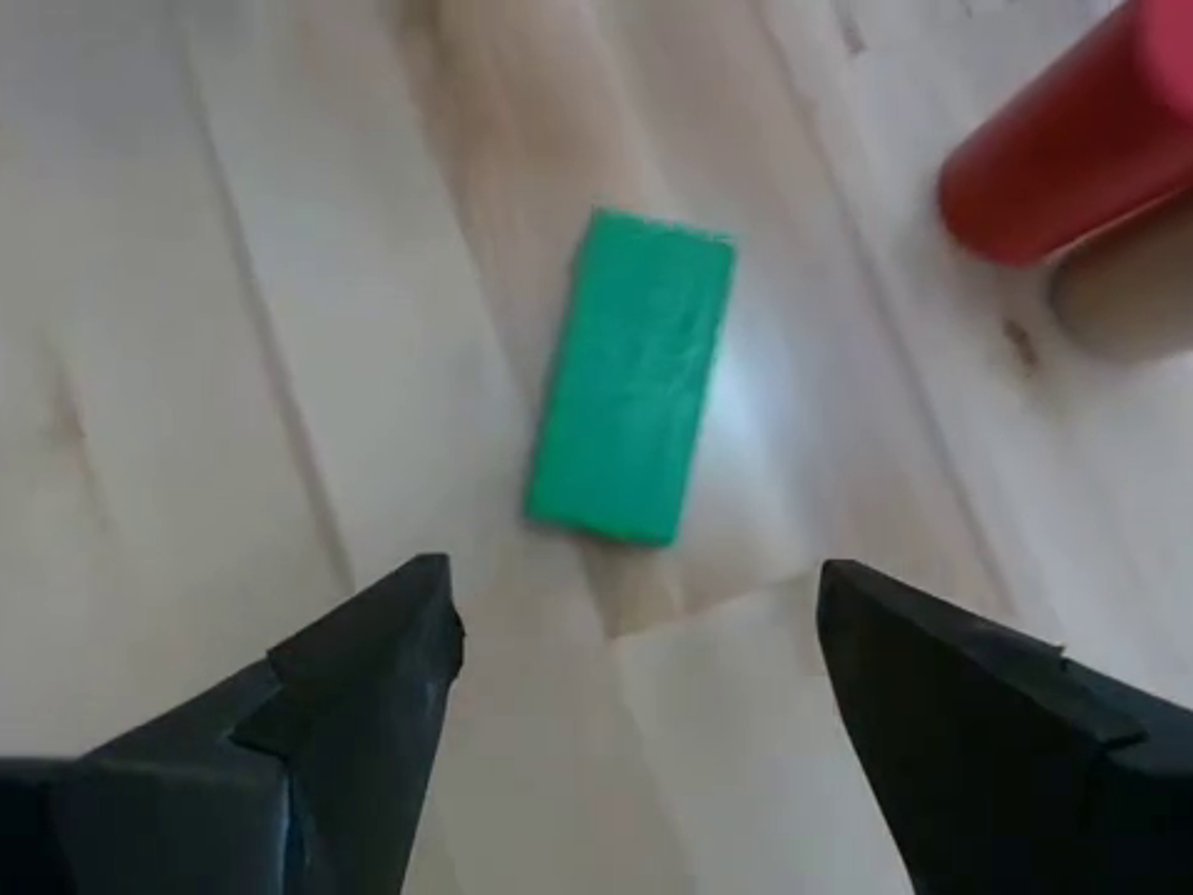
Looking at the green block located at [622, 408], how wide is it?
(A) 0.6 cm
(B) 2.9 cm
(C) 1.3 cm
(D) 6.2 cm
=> (B)
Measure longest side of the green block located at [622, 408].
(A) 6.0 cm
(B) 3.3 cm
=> (A)
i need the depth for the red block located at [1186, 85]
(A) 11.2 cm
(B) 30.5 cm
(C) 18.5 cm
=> (A)
